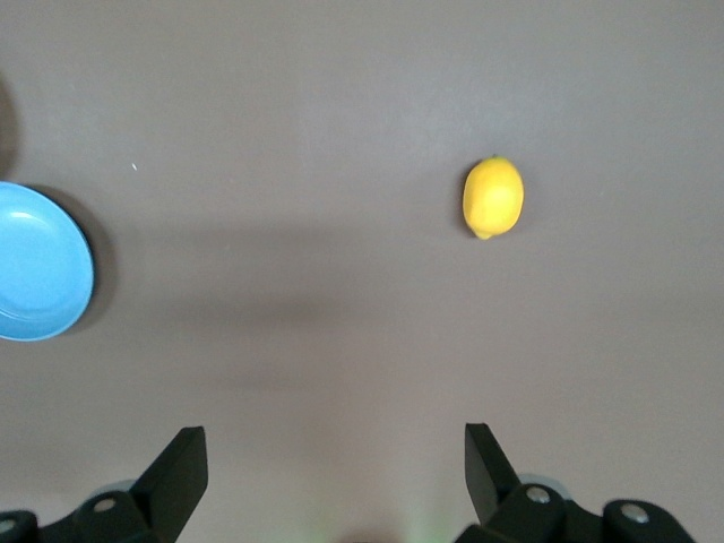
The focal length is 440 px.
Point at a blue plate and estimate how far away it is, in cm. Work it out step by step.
Pixel: (36, 264)
Edges: (47, 198), (47, 338)
Span in the image = 338 - 198 = 140 px
Actual span ≈ 17.6 cm
Depth = focal length · actual span / span in the image = 440 · 17.6 / 140 = 55.3 cm
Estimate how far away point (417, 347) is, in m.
0.57
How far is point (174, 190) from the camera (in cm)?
52.5
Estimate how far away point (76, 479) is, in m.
0.63
